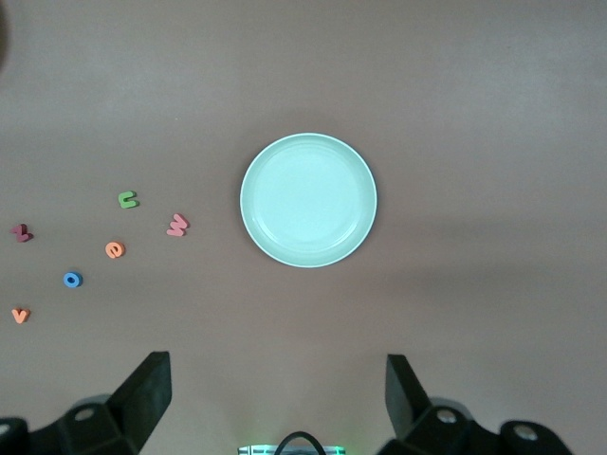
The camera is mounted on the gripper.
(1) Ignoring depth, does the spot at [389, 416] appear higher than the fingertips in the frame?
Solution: no
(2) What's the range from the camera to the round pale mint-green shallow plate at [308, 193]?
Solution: about 21.8in
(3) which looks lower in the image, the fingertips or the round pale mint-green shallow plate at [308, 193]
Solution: the fingertips
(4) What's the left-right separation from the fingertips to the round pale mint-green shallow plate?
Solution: right 0.7in
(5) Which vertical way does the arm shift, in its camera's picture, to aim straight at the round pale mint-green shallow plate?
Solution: up
